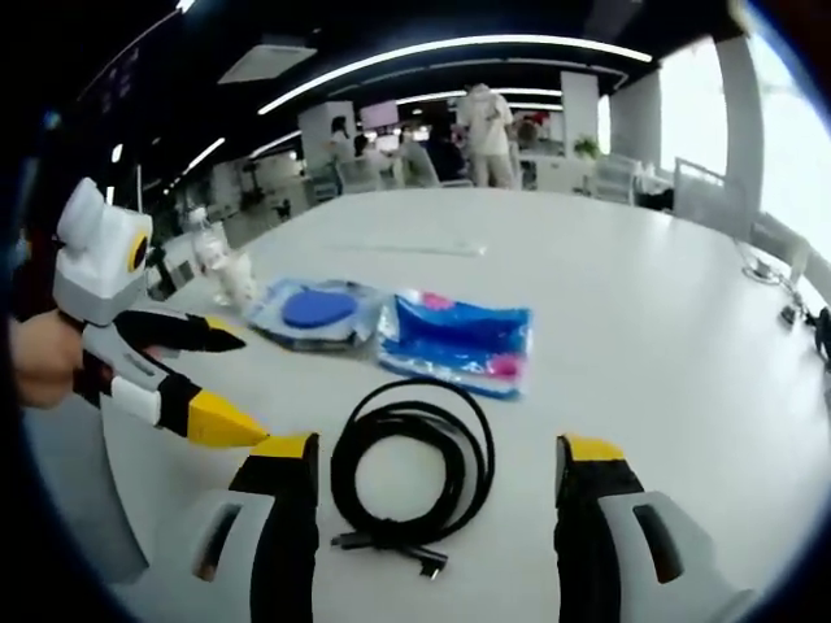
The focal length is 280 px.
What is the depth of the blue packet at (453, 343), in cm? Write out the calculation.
Physical size ≈ 13.4 cm
Edge pixels: (378, 331), (527, 355)
Size in pixels = √((527 - 378)² + (355 - 331)²) = 151 px
Distance from the camera = focal length · physical size / size in pixels = 280 · 13.4 / 151 = 24.8 cm
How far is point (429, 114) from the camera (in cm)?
263.1
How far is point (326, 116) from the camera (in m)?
4.212
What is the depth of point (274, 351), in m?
0.277
